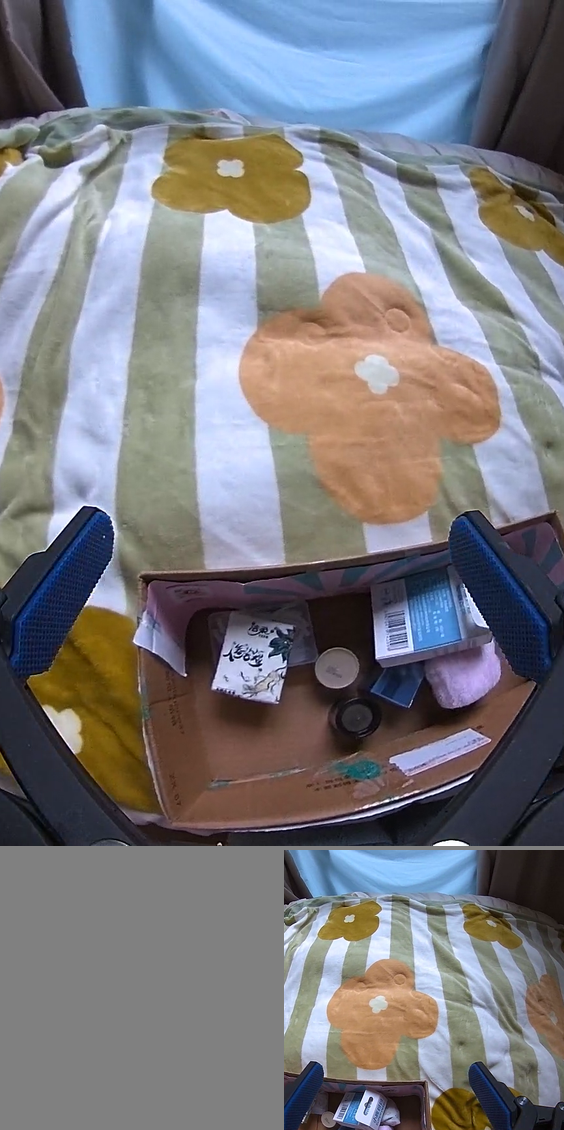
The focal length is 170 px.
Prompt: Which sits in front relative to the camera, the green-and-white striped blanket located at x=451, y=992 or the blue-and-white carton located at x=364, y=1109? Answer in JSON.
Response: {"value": "blue-and-white carton"}

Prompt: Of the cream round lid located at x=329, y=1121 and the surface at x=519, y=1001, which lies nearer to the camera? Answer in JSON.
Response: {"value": "cream round lid located at x=329, y=1121"}

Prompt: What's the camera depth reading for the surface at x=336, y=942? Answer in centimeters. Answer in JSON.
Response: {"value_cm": 50.8}

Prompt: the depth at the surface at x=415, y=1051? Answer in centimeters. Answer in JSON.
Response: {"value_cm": 33.5}

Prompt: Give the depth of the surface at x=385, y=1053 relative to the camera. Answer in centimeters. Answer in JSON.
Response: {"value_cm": 33.0}

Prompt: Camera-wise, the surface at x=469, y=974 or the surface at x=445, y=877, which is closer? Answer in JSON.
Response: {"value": "surface at x=469, y=974"}

